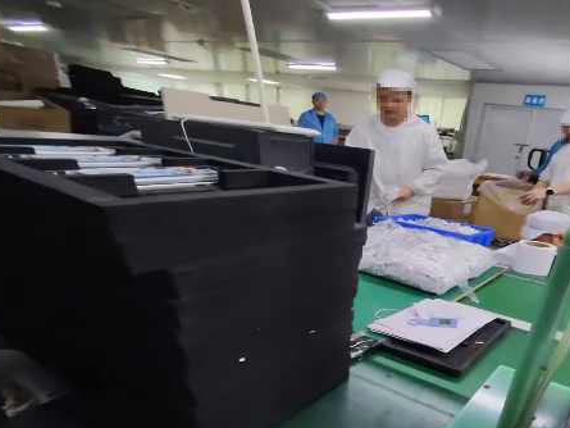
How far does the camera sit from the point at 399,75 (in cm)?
175.6

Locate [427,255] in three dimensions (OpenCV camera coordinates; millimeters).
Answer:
(330, 122, 947)

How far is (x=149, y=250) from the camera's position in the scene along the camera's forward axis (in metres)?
0.342

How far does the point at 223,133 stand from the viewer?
1.242 m

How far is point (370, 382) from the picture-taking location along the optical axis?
55.4 cm

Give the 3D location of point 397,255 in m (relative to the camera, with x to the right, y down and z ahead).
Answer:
(0.261, 0.125, 0.983)

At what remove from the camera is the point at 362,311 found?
788 millimetres

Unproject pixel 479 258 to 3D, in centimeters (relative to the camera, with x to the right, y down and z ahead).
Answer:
(49.3, 14.0, 97.8)

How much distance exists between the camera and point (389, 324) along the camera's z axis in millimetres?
695

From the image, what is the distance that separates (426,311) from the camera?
735 millimetres

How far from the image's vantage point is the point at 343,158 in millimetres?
1281

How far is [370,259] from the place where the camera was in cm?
101.3
